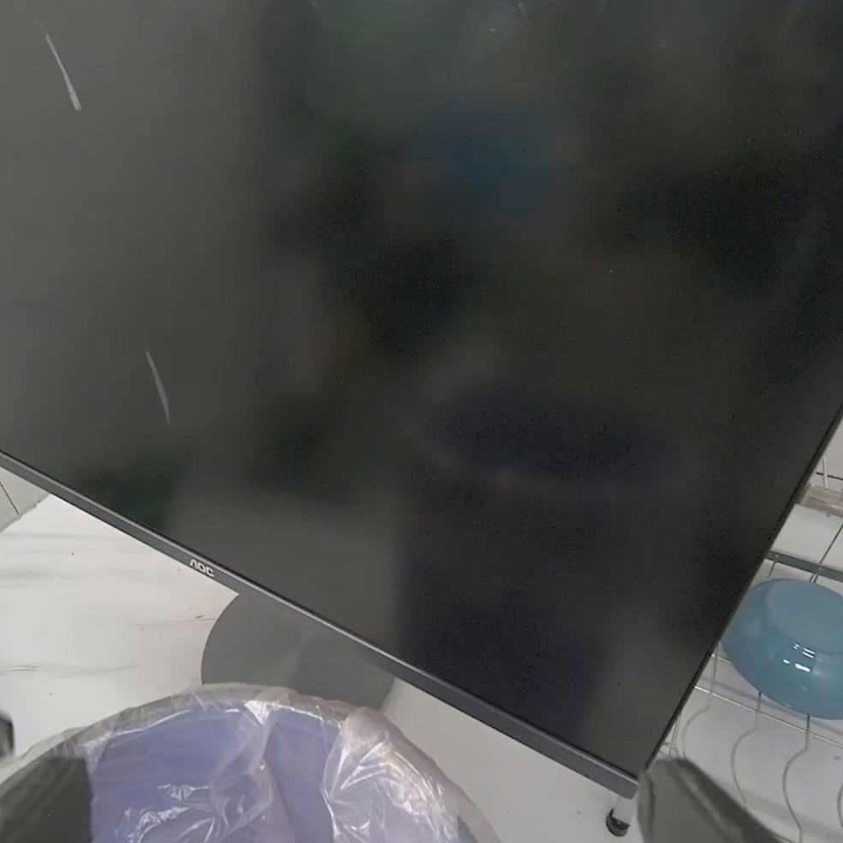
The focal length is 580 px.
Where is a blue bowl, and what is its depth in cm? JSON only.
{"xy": [801, 648], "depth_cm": 45.5}
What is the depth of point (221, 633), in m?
0.606
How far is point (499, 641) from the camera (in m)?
0.310
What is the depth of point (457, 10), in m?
0.185
